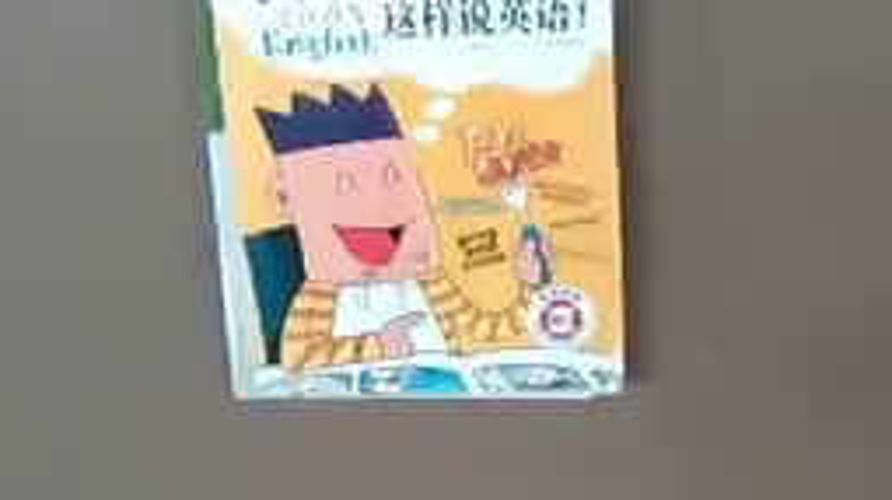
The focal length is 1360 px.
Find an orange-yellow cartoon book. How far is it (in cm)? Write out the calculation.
Position in the image: (411, 19)
Opposite edges: (209, 139), (614, 125)
Size in pixels = √((614 − 209)² + (139 − 125)²) = 405 px
Actual size ≈ 18.3 cm
Depth = focal length × actual size / size in pixels = 1360 × 18.3 / 405 = 61.5 cm
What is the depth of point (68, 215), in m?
0.65
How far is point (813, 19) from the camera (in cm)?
60.2
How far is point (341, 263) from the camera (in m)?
0.63
